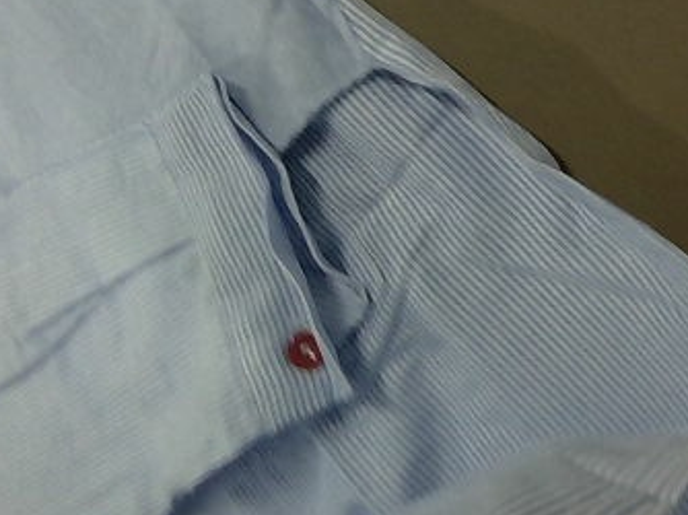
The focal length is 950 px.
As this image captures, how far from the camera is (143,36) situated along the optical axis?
32.9 cm

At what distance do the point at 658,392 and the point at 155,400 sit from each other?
18.2cm

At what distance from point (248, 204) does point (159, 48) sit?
6.3cm

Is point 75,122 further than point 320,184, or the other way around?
point 75,122

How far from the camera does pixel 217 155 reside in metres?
0.324

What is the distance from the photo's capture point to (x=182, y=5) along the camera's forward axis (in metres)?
0.317

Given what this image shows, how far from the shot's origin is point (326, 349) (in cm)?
32.1

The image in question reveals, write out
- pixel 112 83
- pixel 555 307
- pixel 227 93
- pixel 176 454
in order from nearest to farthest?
pixel 555 307 → pixel 227 93 → pixel 112 83 → pixel 176 454

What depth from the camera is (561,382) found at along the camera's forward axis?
29.7cm

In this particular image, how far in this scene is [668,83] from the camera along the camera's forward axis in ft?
0.865

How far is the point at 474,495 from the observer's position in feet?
0.653

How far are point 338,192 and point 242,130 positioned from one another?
0.039 m

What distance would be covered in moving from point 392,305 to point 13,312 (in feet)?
0.539

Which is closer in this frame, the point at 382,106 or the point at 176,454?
the point at 382,106

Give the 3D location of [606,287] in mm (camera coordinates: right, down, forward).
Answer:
(79, 9, 283)

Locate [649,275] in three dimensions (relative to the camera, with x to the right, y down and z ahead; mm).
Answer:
(90, 5, 276)

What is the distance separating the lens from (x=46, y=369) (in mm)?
387

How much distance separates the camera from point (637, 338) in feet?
0.927

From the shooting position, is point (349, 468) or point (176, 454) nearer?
point (349, 468)

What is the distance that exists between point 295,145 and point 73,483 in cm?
17.1

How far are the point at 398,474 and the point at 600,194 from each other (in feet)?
0.386

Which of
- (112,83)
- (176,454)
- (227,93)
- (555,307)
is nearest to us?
(555,307)

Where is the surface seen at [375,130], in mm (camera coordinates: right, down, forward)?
(10, -41, 305)
